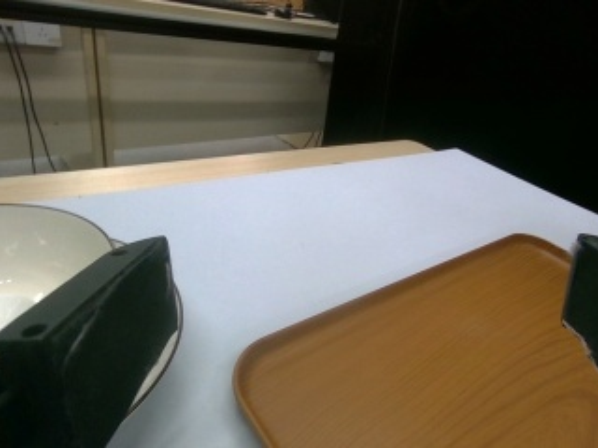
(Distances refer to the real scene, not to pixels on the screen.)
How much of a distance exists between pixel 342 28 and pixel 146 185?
112.9 cm

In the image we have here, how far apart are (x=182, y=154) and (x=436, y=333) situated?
143.7 cm

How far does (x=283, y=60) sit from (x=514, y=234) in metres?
1.442

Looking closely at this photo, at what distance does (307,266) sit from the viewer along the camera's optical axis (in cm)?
34.3

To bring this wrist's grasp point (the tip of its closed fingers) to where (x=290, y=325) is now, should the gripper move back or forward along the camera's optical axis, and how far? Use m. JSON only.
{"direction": "forward", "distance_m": 0.149}

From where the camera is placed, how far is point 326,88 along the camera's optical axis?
188.0 centimetres

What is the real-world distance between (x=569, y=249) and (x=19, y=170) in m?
1.416

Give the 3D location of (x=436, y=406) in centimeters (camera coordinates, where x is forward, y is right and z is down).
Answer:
(23.5, 8.2, 10.8)

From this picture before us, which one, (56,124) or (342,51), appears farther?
(342,51)

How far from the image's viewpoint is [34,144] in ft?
4.101

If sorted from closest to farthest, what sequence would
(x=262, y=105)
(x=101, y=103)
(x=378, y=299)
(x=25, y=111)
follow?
(x=378, y=299)
(x=25, y=111)
(x=101, y=103)
(x=262, y=105)

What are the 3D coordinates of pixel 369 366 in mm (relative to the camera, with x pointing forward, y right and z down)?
(254, 45, 90)

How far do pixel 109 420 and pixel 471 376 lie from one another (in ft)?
0.818

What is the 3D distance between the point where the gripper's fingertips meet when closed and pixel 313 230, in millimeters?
281

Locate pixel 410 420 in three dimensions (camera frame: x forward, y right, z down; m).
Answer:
(0.225, 0.063, 0.112)

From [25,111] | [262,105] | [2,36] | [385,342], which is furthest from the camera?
[262,105]

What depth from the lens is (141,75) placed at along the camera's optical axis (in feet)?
4.470

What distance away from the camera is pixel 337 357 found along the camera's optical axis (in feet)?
0.844

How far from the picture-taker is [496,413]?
0.774ft

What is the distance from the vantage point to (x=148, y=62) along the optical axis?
4.459ft

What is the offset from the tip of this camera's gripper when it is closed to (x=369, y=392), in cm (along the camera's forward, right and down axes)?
(12.5, 2.4, 9.3)

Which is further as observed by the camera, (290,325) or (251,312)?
(251,312)

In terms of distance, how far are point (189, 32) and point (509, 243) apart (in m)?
0.963

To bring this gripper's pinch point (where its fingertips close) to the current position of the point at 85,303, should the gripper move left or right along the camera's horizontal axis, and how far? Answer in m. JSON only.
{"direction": "left", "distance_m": 0.051}

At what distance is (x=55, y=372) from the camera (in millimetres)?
56

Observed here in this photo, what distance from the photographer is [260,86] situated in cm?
165.6

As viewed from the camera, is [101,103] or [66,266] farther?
[101,103]
